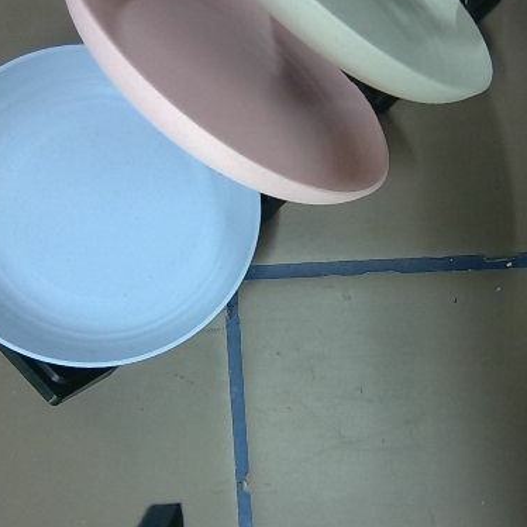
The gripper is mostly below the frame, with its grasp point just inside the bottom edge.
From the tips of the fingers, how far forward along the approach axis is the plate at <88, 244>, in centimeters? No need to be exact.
Roughly 29 cm ahead of the tips.
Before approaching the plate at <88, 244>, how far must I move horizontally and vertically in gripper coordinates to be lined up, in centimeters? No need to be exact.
Shift 18 cm to the left and 5 cm up.
